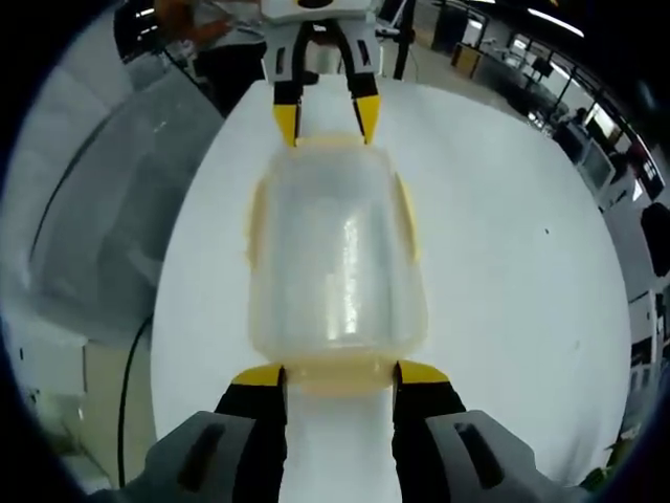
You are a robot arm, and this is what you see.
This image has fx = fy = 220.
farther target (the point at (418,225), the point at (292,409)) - the point at (418,225)
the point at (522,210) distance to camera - 28cm
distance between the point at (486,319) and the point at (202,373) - 31cm
